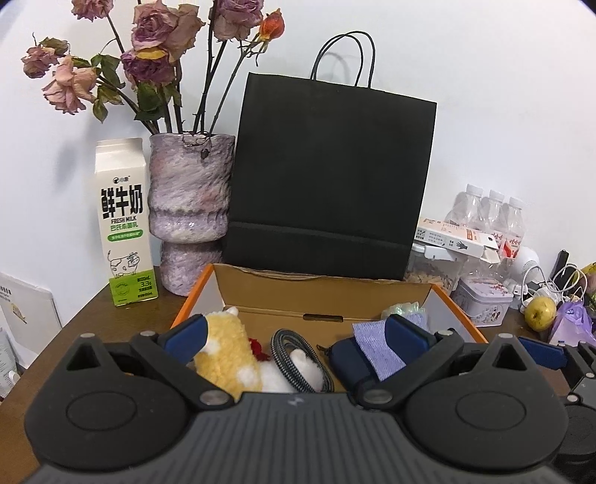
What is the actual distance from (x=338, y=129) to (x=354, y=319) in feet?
0.879

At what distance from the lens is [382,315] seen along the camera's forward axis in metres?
0.364

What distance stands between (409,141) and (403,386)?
1.074ft

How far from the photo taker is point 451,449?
0.037 m

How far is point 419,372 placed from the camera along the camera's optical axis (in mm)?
69

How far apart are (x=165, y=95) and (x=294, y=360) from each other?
33.3 cm

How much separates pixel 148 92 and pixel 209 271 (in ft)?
0.845

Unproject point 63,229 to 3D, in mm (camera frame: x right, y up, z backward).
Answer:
(-548, 44, -481)

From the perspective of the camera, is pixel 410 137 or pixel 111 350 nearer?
pixel 111 350

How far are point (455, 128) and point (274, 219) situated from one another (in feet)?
1.214

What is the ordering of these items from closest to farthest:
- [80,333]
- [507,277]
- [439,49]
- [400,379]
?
[400,379] → [80,333] → [439,49] → [507,277]

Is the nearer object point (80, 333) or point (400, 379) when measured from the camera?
point (400, 379)

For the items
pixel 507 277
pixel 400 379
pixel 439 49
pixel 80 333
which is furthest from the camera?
pixel 507 277

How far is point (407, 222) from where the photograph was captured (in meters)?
0.354

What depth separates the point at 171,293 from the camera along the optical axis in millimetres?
401

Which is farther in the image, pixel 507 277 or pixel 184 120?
pixel 507 277

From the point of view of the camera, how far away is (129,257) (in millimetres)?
337

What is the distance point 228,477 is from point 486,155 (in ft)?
1.935

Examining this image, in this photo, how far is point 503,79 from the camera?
363 millimetres

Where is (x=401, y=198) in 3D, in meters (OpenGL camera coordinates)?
(0.139, 0.065, -0.343)

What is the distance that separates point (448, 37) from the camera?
34.5 cm

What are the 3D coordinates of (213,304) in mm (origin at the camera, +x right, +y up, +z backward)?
(-106, -72, -340)

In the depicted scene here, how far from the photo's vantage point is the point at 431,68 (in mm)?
374
